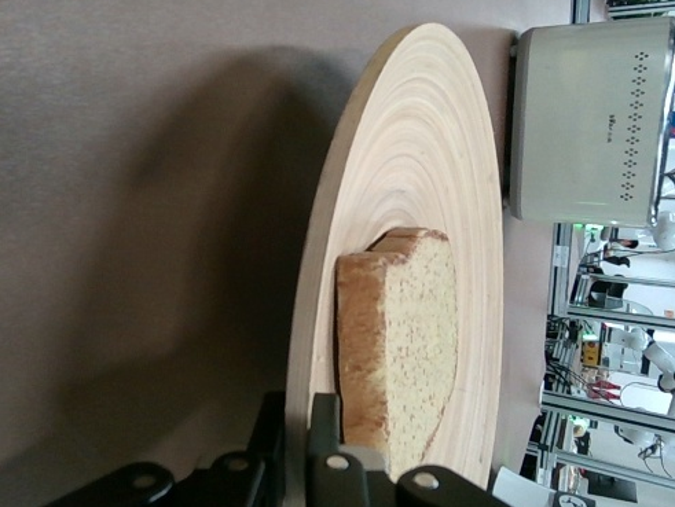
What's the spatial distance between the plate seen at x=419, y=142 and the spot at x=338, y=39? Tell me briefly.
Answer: Roughly 2.8 inches.
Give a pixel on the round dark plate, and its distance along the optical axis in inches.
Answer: There isn't a round dark plate in this view.
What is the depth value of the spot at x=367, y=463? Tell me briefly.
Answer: Close to 5.5 inches.
